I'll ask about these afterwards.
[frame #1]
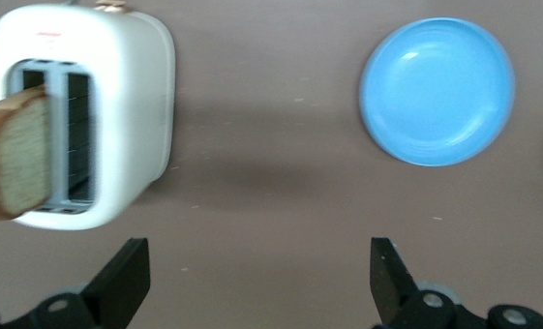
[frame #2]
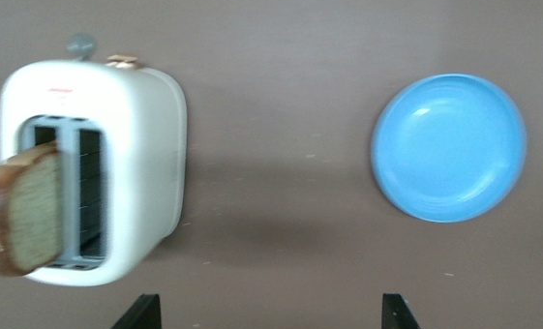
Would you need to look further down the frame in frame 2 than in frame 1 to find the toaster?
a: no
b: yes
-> b
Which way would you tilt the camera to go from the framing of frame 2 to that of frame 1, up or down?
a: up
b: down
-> b
